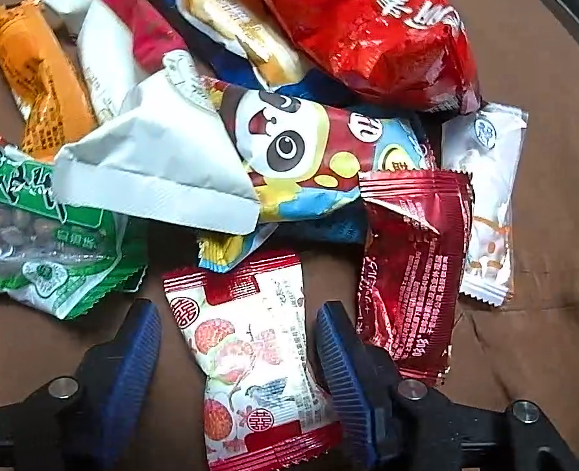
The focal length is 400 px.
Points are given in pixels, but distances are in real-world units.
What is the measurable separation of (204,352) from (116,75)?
0.12m

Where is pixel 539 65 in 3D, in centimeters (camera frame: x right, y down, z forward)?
(24.5, -15.2, 30.4)

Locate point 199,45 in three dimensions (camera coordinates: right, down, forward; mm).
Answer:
(-44, -96, 183)

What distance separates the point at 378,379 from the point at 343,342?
0.02 m

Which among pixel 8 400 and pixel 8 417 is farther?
pixel 8 400

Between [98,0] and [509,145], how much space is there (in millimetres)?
224

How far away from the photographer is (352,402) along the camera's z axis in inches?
3.57

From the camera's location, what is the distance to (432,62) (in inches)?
5.67

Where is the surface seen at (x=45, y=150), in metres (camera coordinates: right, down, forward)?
(-0.100, -0.034, 0.141)

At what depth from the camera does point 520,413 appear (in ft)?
0.25

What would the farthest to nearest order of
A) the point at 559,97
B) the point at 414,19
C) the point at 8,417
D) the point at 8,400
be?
the point at 559,97, the point at 414,19, the point at 8,400, the point at 8,417

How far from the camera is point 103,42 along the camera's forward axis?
15.5cm

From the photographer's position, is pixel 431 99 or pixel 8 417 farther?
pixel 431 99

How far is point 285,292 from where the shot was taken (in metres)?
0.14

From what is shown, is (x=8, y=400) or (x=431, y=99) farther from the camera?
(x=431, y=99)

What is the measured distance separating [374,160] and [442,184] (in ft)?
0.09

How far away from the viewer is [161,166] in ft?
0.35

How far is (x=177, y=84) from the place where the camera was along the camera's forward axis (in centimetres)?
10.9

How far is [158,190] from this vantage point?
0.356ft

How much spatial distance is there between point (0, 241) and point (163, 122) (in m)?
0.08

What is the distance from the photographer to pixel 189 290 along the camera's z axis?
0.14 m

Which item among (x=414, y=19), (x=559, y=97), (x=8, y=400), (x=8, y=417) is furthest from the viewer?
(x=559, y=97)

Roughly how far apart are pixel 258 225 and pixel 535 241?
0.17 meters
